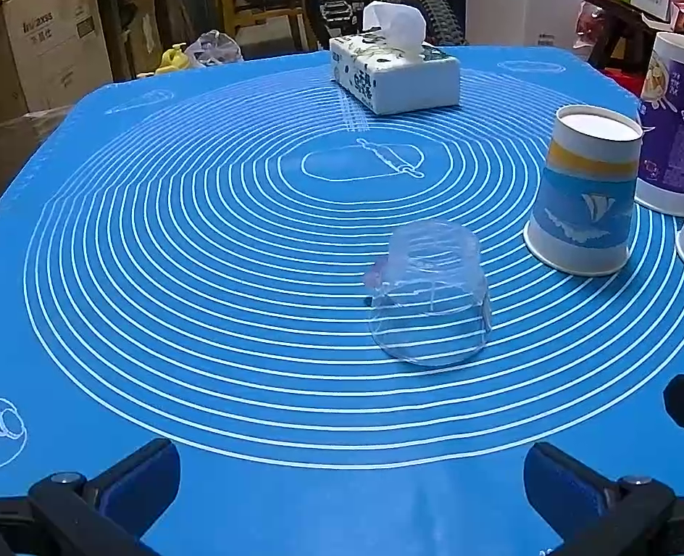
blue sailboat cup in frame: Yes
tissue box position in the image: <394, 69>
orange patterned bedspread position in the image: Not in view
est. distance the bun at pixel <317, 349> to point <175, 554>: Not in view
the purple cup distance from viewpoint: 31.6 cm
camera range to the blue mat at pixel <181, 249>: 35.1 cm
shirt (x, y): Not in the image
